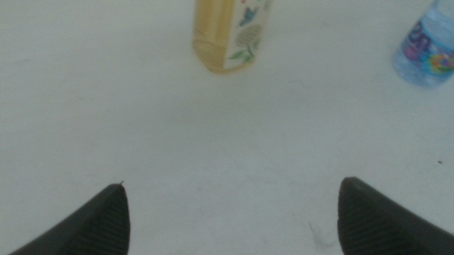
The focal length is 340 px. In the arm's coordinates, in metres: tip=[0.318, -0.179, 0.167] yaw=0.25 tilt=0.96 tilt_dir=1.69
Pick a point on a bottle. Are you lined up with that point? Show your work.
Bottle: pixel (233, 3)
Spot straight below the gripper: below the image
Gap right in the image ≈ 0.020 m
Gap up in the image ≈ 0.186 m
Image right, in the arm's axes = (cos(yaw), sin(yaw)) = (cos(0.25), sin(0.25)) = (0.969, 0.247)
Image up, in the arm's axes = (-sin(yaw), cos(yaw)) = (-0.247, 0.969)
Move = gap right × image right + gap up × image up = 0.020 × (0.969, 0.247) + 0.186 × (-0.247, 0.969) = (-0.027, 0.185) m
New position = tip + move = (0.318, -0.179) + (-0.027, 0.185) = (0.291, 0.006) m
Length of the move = √((-0.027)² + 0.185²) = 0.187 m
Lined up (within 0.02 m)? 0.187 ≥ 0.02, so no
